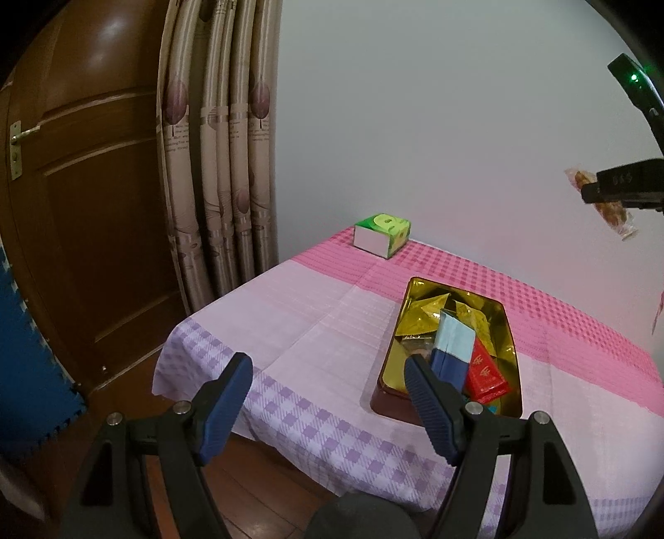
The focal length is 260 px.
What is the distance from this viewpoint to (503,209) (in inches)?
19.55

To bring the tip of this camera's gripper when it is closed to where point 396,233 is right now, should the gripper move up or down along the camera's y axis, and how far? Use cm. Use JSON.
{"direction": "up", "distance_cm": 15.4}

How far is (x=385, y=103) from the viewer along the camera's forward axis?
1.768ft

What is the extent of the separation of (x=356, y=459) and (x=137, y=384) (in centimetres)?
96.1

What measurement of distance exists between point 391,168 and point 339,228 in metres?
0.27

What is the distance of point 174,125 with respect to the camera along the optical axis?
502 millimetres

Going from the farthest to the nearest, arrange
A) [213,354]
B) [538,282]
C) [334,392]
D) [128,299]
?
[128,299] > [538,282] > [213,354] > [334,392]

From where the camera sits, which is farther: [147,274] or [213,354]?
[147,274]

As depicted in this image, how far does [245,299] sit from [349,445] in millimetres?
284

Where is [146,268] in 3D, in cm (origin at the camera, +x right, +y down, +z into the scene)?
(-64.3, -6.5, 74.4)

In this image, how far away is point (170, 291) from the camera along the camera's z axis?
0.87 meters

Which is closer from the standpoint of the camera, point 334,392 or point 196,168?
point 334,392

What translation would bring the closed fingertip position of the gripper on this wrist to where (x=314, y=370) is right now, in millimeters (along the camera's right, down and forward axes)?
(-16, 70, 174)

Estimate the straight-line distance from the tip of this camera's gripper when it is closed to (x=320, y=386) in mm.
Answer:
176

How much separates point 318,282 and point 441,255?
356 millimetres

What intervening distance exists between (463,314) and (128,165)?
37.21 inches

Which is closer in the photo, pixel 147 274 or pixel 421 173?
pixel 421 173

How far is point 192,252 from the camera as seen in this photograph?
74.2 centimetres

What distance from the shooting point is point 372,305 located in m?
0.42

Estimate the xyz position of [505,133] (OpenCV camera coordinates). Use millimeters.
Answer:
(417, -357, 406)

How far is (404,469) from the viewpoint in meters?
0.20

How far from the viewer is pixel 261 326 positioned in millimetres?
364

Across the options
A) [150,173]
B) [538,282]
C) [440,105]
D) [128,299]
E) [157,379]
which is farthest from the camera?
[128,299]

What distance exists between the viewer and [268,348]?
0.33 meters

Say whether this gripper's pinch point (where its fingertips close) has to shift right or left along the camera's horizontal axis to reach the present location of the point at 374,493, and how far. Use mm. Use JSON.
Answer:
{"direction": "right", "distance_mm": 46}

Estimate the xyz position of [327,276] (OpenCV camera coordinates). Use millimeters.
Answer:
(0, -18, 488)

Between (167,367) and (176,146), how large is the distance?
1.892ft
